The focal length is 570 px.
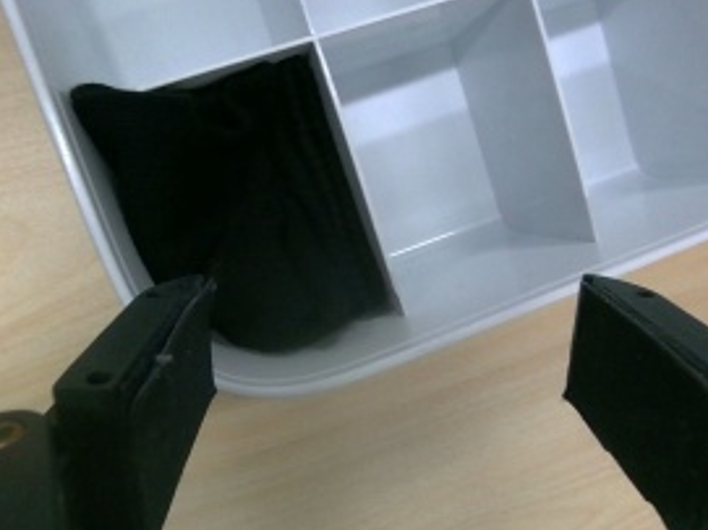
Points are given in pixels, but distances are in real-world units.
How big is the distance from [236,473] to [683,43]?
211mm

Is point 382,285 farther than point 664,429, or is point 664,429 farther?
point 382,285

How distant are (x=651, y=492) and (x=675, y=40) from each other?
0.544ft

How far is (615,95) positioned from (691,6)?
0.146 ft

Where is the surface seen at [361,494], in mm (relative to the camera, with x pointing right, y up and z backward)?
(3, -88, -215)

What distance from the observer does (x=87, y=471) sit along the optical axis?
0.215 feet

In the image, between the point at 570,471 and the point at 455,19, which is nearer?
the point at 455,19

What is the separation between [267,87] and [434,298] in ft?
0.24

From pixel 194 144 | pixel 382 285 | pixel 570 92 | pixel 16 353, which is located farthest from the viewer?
pixel 570 92

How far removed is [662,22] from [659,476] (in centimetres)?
17.0

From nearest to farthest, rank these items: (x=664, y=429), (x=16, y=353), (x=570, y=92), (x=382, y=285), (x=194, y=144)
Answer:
(x=664, y=429), (x=194, y=144), (x=382, y=285), (x=16, y=353), (x=570, y=92)

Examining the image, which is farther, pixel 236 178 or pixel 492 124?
pixel 492 124

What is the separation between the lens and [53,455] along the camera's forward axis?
0.06 metres

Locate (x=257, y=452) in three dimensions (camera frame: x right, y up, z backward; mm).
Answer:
(-35, -68, -204)

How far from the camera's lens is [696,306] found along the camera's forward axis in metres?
0.24

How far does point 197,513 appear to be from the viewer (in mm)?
200

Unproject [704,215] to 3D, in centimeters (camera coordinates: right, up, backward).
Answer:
(9.6, 1.4, -15.8)

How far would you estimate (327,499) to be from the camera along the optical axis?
0.21 metres

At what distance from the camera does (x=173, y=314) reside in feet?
0.27

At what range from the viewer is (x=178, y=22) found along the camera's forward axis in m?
0.18

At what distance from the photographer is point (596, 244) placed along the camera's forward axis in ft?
0.53

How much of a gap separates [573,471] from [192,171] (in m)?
0.20

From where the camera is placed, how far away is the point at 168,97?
0.13 m
